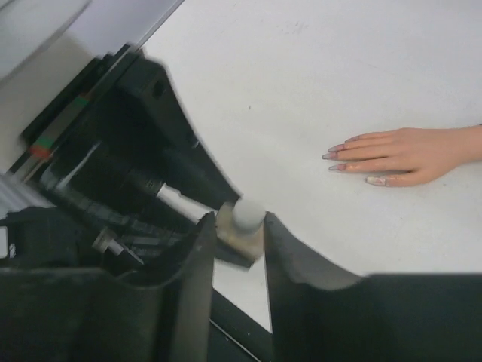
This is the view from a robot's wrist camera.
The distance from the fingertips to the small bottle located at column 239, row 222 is 14 millimeters.
